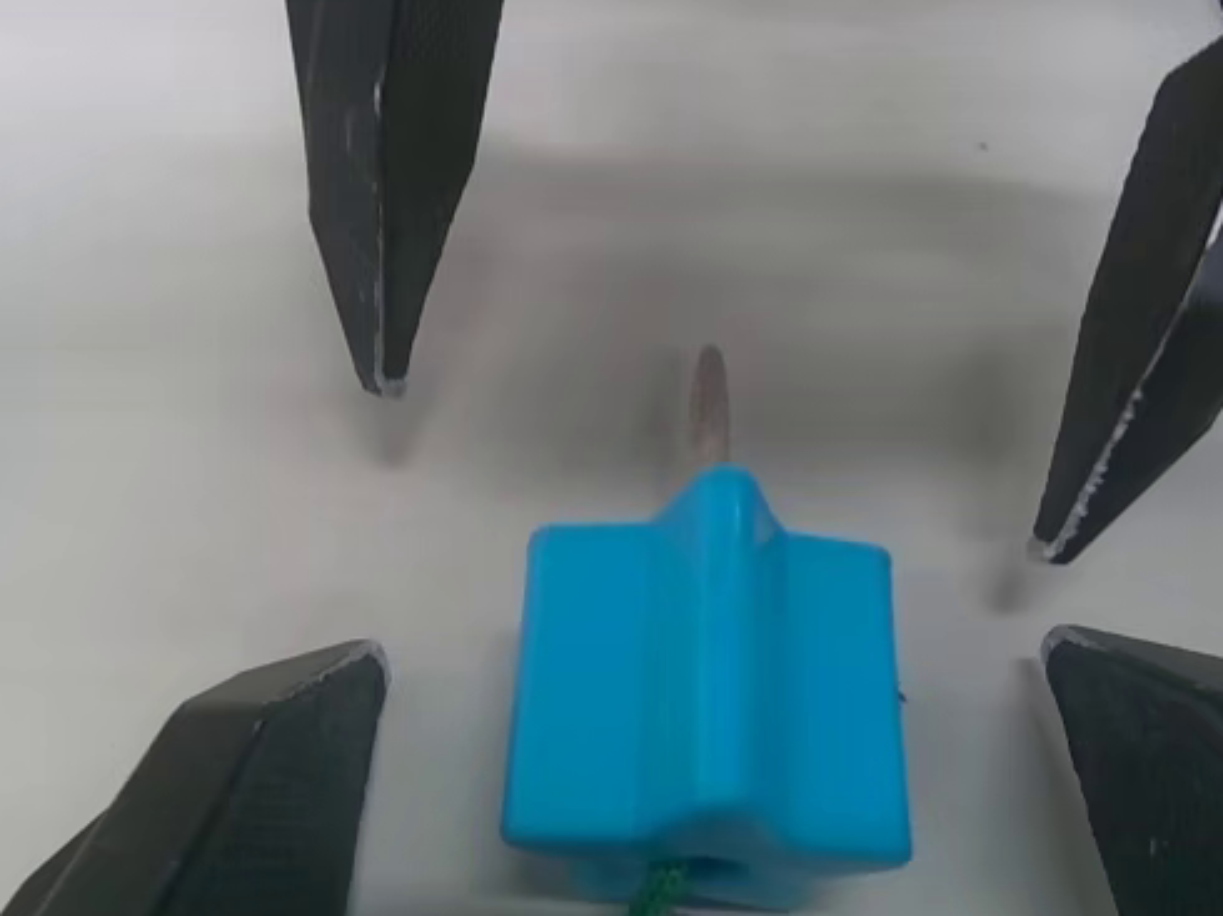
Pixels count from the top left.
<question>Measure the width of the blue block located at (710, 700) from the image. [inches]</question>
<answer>I'd estimate 1.2 inches.</answer>
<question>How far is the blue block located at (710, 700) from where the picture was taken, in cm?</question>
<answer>The blue block located at (710, 700) sits about 7.5 centimeters away.</answer>
